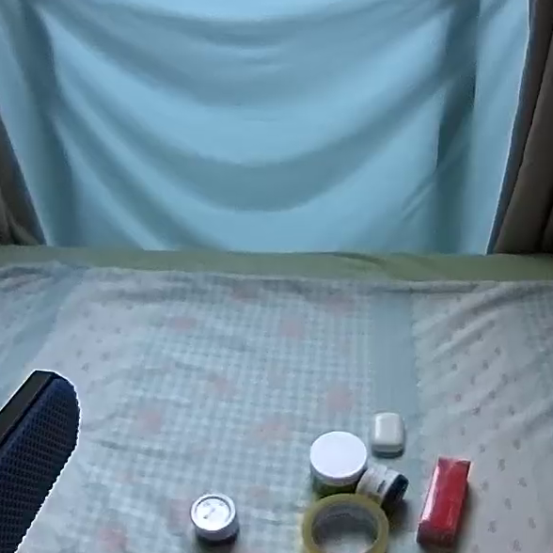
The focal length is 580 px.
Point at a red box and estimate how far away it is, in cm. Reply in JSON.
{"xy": [445, 503], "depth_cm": 59.0}
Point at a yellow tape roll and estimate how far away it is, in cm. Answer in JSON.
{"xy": [346, 535], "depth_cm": 59.8}
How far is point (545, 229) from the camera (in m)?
1.098
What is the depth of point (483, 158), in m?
1.214
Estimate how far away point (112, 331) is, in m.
0.903
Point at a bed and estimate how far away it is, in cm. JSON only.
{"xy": [229, 334], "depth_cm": 90.4}
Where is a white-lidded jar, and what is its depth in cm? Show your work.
Pixel: (337, 461)
Edge pixels: (309, 463), (368, 463)
Size in pixels = 368 - 309 = 59 px
Actual size ≈ 6.8 cm
Distance from the camera = focal length × actual size / size in pixels = 580 × 6.8 / 59 = 66.8 cm
